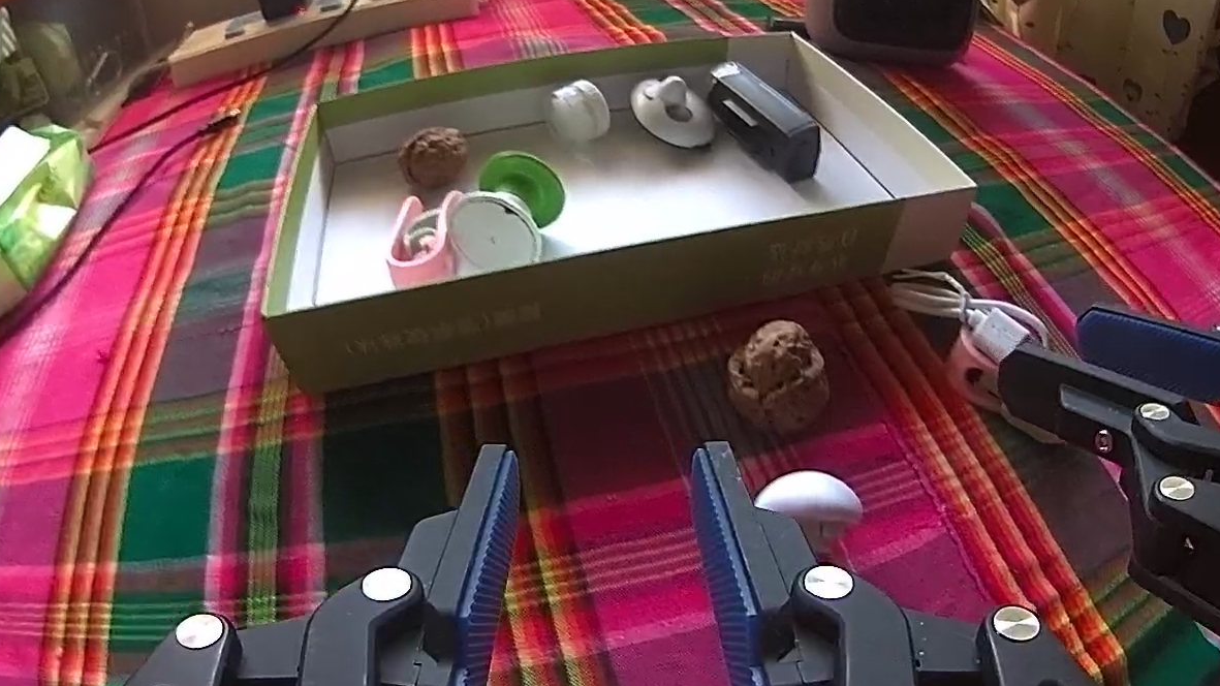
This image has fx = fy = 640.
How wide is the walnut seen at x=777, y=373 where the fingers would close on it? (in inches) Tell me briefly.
1.0 in or so.
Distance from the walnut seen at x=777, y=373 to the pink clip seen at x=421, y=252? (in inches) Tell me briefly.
Around 5.0 in, point to point.
